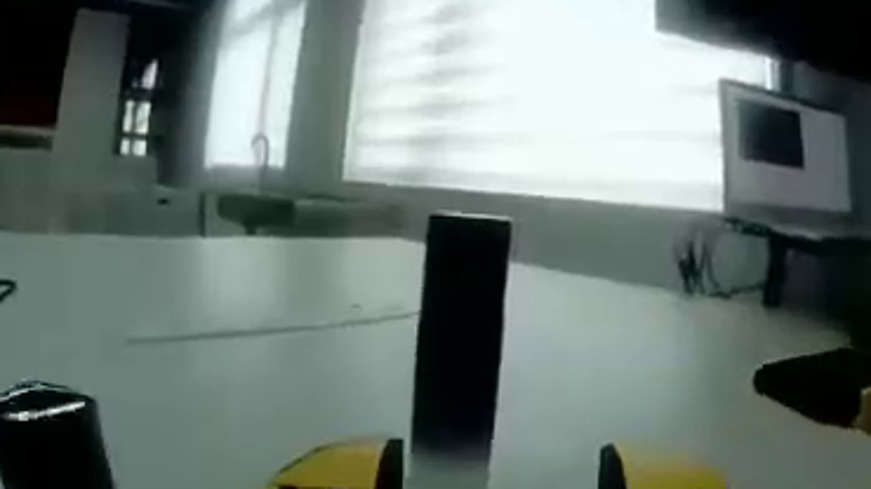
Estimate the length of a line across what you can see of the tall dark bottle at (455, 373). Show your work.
True size ~ 2.9 cm
Edges: (416, 370), (498, 377)
Size in the image = sqrt((498 - 416)**2 + (377 - 370)**2) = 82 px
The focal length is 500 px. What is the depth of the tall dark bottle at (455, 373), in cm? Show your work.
Distance from the camera = focal length * true size / size in the image = 500 * 2.9 / 82 = 17.7 cm
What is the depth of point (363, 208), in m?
2.012
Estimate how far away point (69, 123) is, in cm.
348.6
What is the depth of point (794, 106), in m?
0.814
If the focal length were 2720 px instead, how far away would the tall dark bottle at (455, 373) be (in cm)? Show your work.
Distance from the camera = focal length * true size / size in the image = 2720 * 2.9 / 82 = 96.2 cm
